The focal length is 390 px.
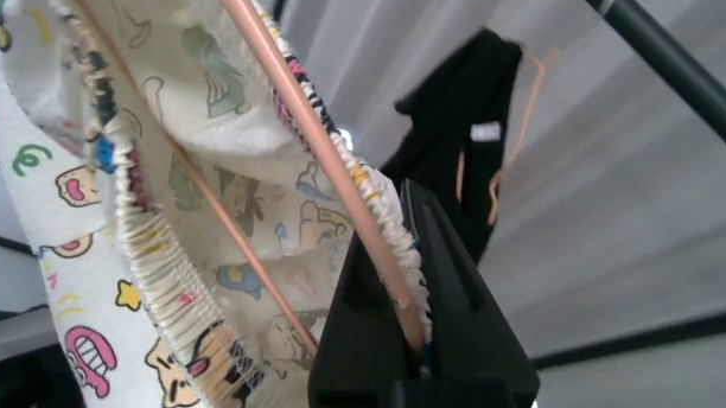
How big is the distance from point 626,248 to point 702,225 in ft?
0.543

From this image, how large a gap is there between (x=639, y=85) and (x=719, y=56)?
12.8 centimetres

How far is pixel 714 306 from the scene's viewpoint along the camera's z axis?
842 mm

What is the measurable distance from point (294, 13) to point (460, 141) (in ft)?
4.201

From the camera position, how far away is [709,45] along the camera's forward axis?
0.701 meters

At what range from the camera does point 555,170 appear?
39.73 inches

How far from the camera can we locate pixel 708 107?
34.7 centimetres

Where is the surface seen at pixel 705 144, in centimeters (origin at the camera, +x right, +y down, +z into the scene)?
(68.0, -11.9, 74.9)

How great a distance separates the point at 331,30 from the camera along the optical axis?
4.616 feet

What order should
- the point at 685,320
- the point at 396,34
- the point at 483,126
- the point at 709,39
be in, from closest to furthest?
the point at 483,126 → the point at 709,39 → the point at 685,320 → the point at 396,34

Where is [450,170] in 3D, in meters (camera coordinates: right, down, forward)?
(0.110, -0.043, 0.486)

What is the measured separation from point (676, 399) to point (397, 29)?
1.298 m

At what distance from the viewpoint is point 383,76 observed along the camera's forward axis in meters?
1.336

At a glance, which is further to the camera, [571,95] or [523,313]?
[523,313]

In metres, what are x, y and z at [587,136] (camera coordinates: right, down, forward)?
(0.544, -0.162, 0.920)

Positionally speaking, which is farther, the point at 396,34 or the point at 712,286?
the point at 396,34

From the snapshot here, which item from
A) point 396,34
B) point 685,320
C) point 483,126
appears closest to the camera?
point 483,126

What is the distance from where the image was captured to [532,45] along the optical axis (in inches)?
36.85

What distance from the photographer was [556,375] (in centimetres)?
124.0

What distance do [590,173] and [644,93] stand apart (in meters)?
0.221

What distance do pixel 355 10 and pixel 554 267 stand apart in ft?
3.419

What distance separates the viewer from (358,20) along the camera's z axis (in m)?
1.306

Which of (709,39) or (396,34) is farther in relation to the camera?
(396,34)
